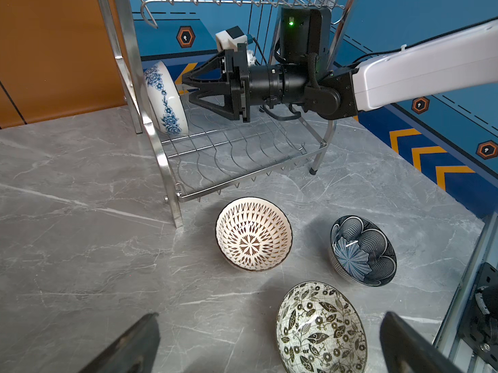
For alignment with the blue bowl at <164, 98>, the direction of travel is left.
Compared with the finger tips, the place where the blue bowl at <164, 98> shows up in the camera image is higher.
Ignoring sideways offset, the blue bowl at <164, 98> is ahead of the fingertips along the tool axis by 0.33m.
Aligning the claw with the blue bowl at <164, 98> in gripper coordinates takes 0.17m left and 0.05m up.
